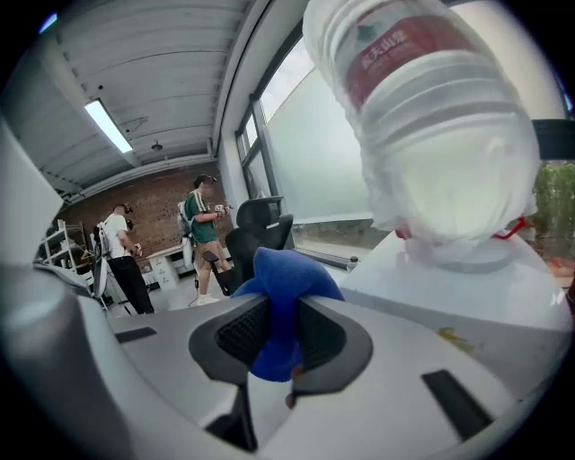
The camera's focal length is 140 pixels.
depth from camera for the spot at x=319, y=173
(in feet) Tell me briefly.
The depth at the spot at x=319, y=173 is 3.5 feet.

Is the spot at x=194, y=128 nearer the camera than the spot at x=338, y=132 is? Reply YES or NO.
NO

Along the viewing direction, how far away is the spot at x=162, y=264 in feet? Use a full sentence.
From the lens, the spot at x=162, y=264 is about 6.8 feet away.

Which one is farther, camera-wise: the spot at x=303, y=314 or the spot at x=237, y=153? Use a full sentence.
Ranking the spot at x=303, y=314 and the spot at x=237, y=153 by depth, the farther comes out as the spot at x=237, y=153.

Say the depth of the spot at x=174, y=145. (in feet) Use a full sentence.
Relative to the camera, the spot at x=174, y=145 sits at a depth of 7.1 feet.

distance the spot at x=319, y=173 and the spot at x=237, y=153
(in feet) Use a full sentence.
The vector from the spot at x=319, y=173 to the spot at x=237, y=153 has a length of 6.4 feet.

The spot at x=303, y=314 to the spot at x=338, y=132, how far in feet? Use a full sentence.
The real-world distance between the spot at x=303, y=314 and the spot at x=338, y=132 is approximately 3.5 feet.

